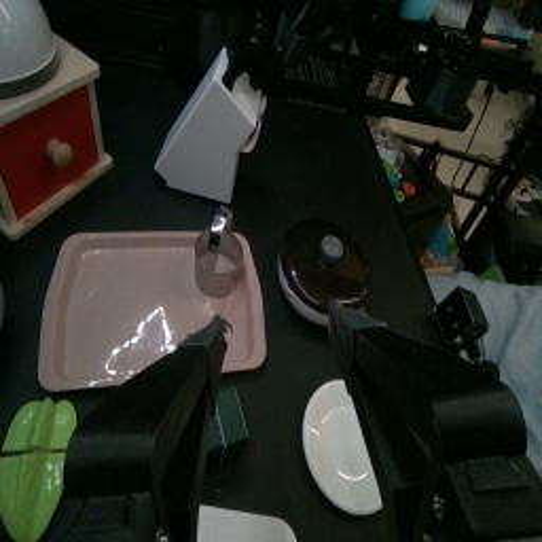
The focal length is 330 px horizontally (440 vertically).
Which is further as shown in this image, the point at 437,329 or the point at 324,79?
the point at 324,79

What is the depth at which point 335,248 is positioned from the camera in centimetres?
35.5

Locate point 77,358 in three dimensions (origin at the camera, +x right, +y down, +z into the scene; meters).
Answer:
(-0.170, 0.056, 0.287)

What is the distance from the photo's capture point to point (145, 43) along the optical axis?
0.582 metres

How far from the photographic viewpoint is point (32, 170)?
0.325 metres

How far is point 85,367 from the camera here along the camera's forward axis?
28.5 centimetres

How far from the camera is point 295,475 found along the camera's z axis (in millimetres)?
284

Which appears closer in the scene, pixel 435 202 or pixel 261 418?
pixel 261 418

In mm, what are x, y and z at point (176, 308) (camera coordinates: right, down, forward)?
(-96, 26, 334)

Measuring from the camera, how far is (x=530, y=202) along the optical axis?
229.6cm

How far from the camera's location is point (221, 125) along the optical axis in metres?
0.372

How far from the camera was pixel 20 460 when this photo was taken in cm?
21.2

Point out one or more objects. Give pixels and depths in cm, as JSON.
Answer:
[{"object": "small lidded jar", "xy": [219, 255], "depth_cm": 34.0}, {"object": "red drawer", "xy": [53, 128], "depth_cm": 32.7}]

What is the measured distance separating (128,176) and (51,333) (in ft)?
0.602

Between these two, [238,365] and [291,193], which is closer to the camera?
[238,365]

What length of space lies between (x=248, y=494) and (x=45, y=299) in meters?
0.223

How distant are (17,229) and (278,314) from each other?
27.1 cm

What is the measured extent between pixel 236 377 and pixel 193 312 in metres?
0.067
